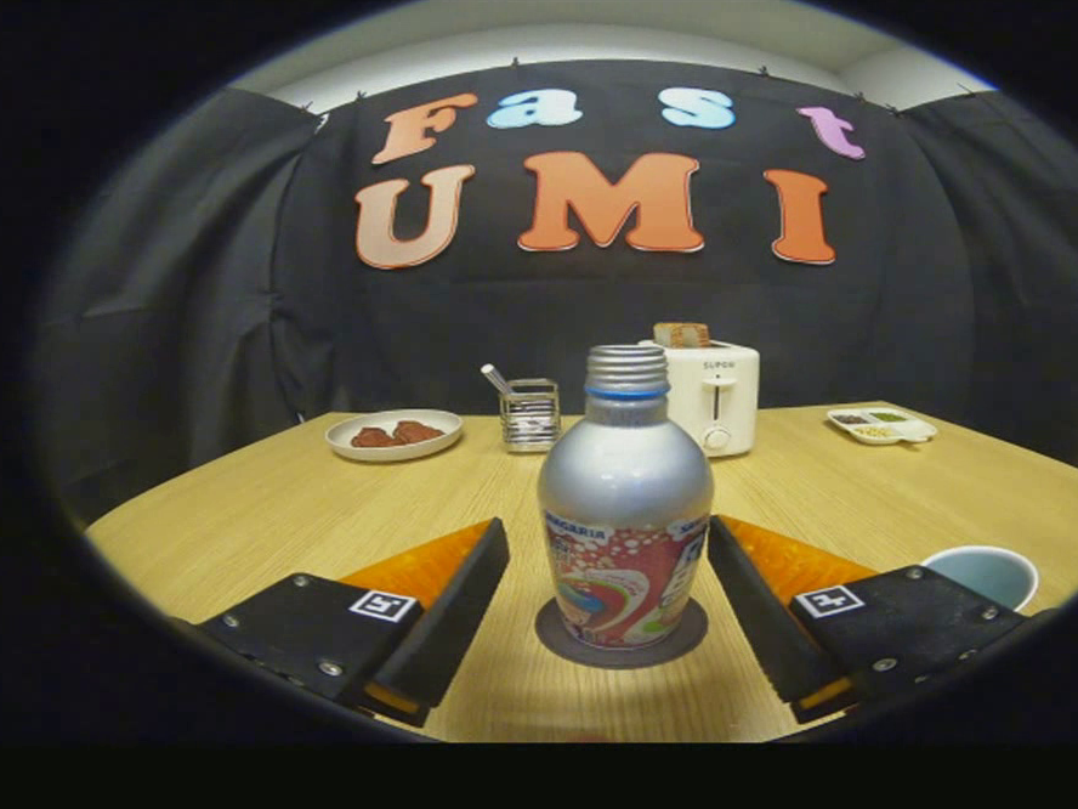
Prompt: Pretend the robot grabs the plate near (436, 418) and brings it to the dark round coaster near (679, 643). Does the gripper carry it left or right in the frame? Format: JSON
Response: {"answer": "right"}

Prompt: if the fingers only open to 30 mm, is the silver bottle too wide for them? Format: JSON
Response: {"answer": true}

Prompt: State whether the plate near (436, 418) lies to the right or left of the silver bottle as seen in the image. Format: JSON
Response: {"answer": "left"}

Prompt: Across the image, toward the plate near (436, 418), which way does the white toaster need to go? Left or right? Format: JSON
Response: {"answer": "left"}

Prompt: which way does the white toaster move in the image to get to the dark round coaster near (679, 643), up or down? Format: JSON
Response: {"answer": "down"}

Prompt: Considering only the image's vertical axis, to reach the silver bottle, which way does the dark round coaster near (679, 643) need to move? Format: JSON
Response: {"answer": "up"}

